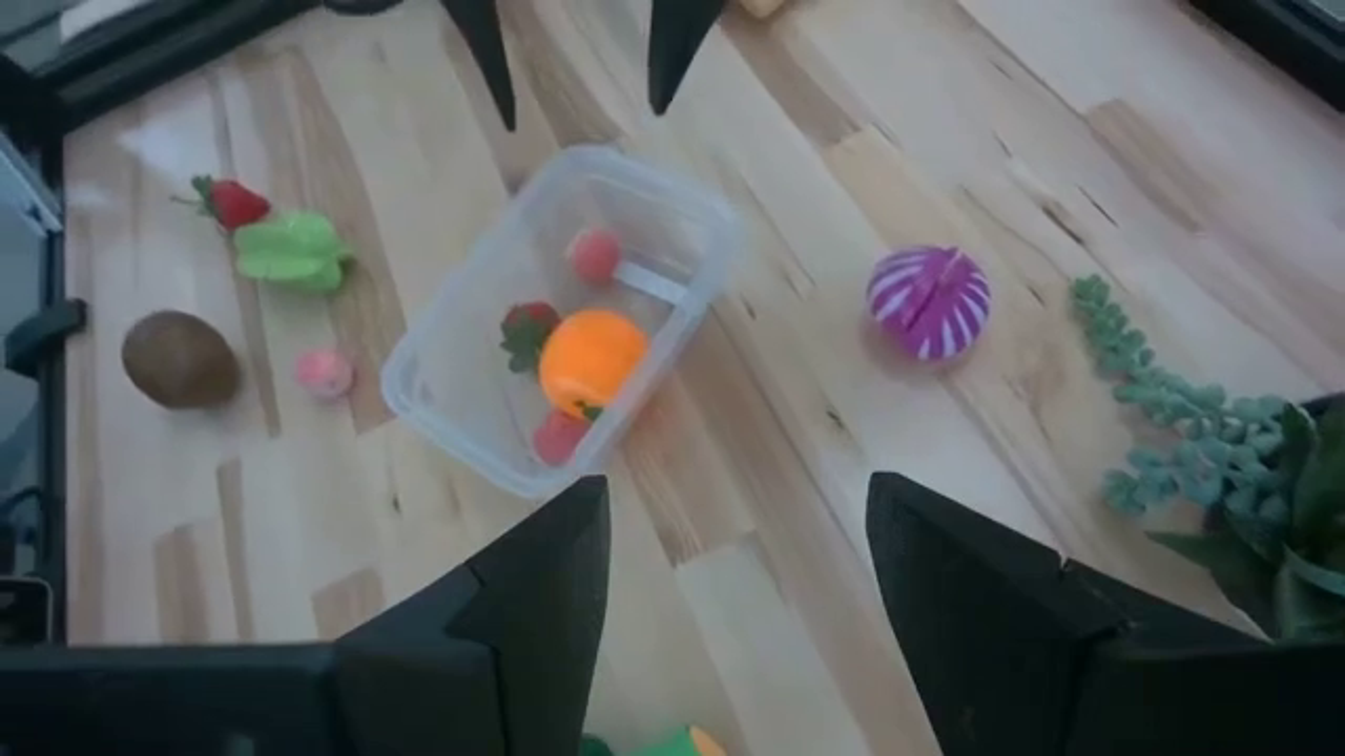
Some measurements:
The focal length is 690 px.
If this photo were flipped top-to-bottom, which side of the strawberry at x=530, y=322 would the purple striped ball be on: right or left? Right.
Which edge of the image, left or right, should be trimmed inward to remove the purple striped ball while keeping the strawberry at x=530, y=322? Right.
